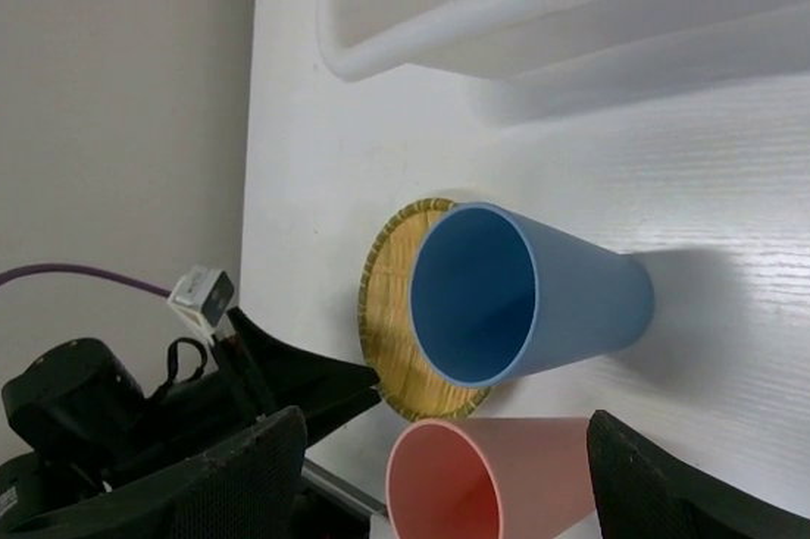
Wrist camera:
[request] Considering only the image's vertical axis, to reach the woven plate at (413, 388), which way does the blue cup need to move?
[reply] down
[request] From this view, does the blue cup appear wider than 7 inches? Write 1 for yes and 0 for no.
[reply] 0
